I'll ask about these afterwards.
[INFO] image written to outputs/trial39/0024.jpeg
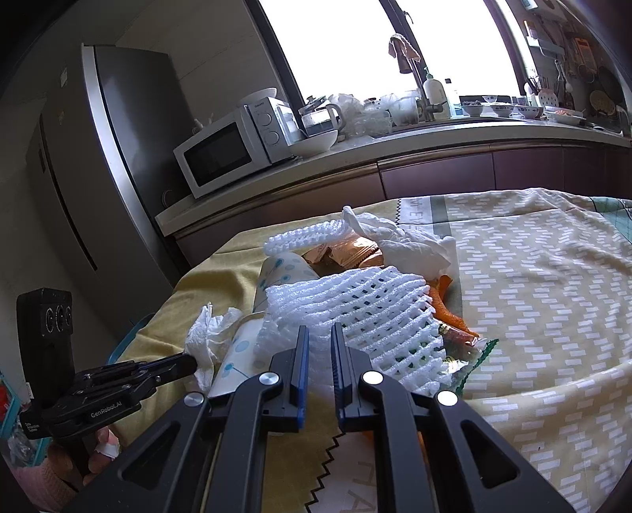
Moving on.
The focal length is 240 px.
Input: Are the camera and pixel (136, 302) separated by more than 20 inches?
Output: yes
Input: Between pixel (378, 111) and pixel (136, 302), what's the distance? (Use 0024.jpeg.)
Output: roughly 54.3 inches
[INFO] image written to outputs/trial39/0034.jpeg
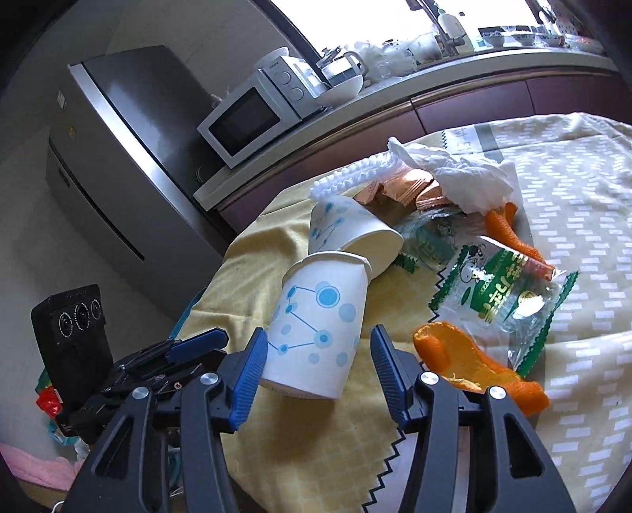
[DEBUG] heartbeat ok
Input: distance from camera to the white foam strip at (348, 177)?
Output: roughly 7.3 inches
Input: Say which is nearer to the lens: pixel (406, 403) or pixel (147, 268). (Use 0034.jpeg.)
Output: pixel (406, 403)
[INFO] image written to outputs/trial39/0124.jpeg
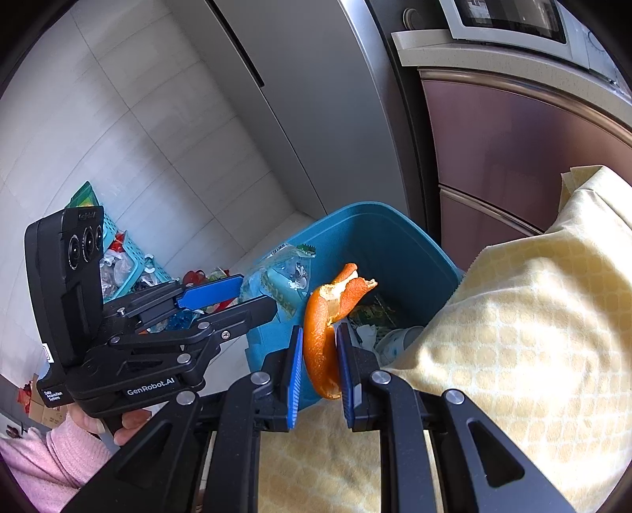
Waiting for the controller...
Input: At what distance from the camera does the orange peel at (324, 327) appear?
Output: roughly 4.8 inches
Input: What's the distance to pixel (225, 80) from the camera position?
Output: roughly 30.4 inches
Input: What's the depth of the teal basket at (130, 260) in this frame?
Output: roughly 33.4 inches
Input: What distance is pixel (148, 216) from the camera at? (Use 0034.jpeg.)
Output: roughly 29.9 inches
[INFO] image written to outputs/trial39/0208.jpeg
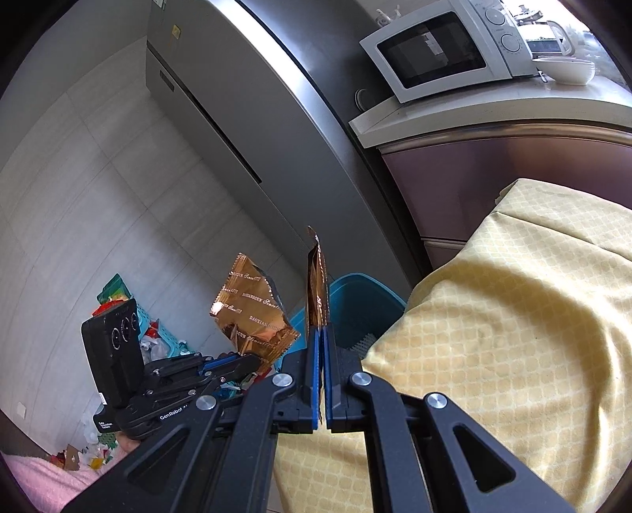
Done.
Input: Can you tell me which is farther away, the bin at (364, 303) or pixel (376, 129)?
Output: pixel (376, 129)
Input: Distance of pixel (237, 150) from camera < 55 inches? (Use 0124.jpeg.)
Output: yes
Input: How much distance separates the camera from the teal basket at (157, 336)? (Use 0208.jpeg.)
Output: roughly 39.3 inches
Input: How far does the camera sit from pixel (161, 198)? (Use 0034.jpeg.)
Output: roughly 27.1 inches
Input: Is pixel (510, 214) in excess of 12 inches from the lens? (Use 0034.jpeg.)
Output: no
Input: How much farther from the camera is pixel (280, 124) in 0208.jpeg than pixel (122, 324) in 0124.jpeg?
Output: 18.6 inches
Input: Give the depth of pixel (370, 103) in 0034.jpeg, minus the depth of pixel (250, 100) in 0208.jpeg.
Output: -3.7 inches
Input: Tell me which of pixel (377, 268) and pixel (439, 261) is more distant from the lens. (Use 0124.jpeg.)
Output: pixel (377, 268)
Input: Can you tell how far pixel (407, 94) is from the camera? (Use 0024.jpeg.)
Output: roughly 31.7 inches
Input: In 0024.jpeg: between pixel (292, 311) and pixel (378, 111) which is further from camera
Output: pixel (378, 111)
